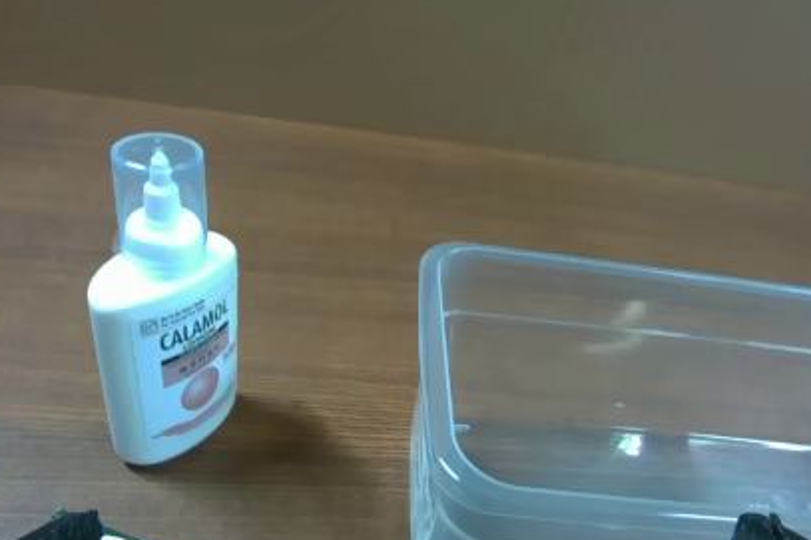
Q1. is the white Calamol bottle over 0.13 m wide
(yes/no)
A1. No

